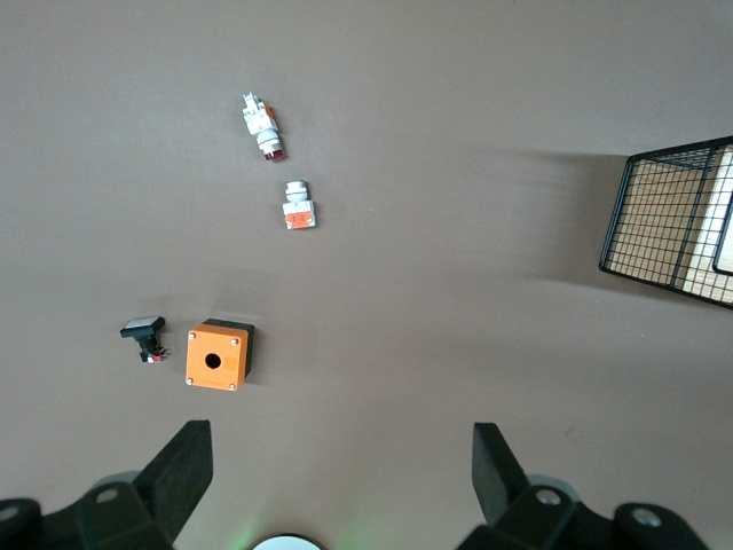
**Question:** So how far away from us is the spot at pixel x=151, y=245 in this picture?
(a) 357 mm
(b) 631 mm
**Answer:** b

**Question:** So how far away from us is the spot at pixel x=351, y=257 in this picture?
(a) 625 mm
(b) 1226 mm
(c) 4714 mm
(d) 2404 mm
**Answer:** a

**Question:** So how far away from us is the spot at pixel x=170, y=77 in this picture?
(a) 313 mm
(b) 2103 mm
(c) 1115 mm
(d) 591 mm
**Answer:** d

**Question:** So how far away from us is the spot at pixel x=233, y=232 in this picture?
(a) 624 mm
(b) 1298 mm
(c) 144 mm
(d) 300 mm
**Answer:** a

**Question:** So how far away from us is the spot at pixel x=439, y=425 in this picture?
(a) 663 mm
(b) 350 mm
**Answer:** a

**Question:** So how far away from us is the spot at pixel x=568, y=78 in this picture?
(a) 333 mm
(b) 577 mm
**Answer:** b

